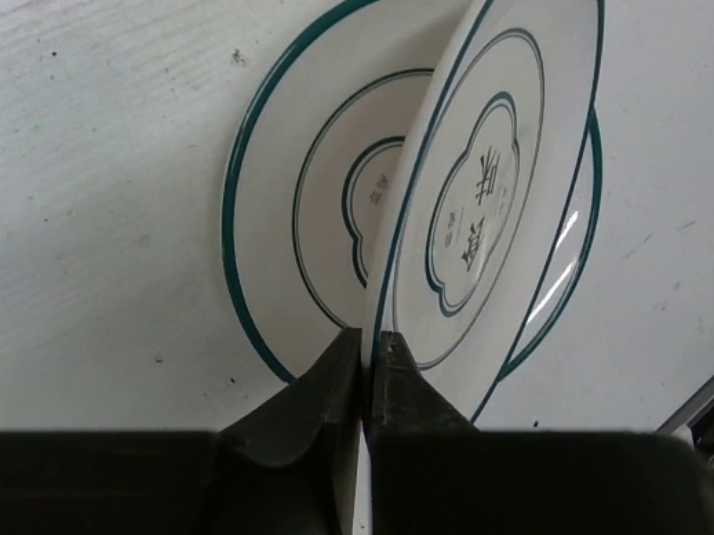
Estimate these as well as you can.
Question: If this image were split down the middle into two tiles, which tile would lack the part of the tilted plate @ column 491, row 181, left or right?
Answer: left

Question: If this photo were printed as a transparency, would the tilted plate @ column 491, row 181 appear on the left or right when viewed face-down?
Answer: left

